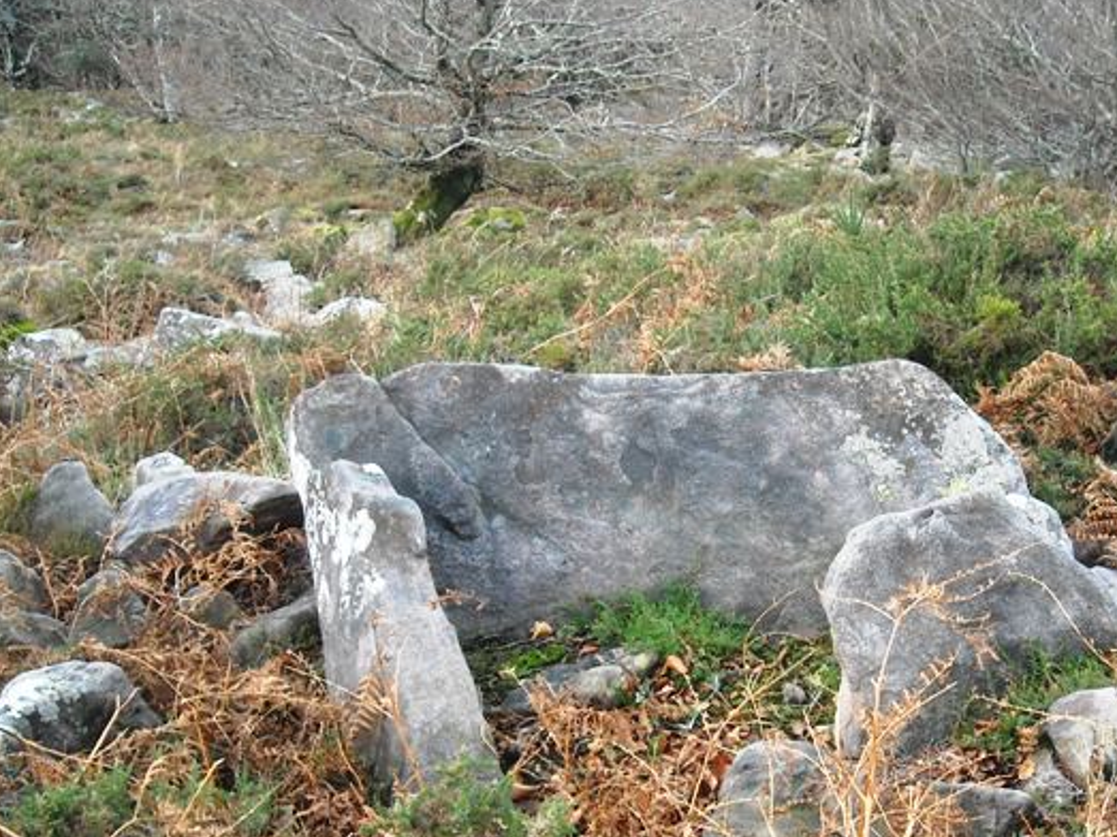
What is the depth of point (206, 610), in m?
4.798
